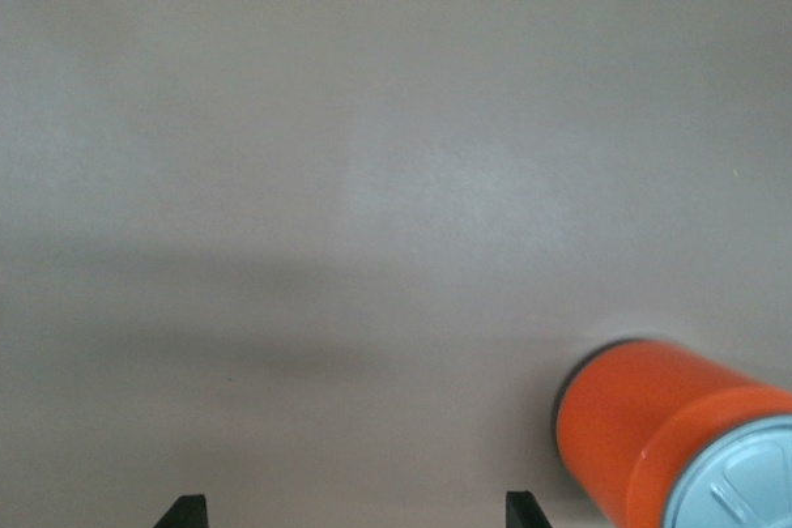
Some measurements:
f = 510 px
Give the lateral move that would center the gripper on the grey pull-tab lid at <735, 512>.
Roughly 9.9in to the right.
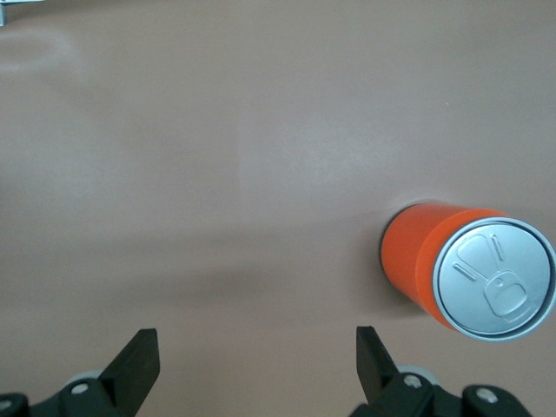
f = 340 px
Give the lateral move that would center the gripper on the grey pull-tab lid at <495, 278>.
Roughly 11.5in to the right.
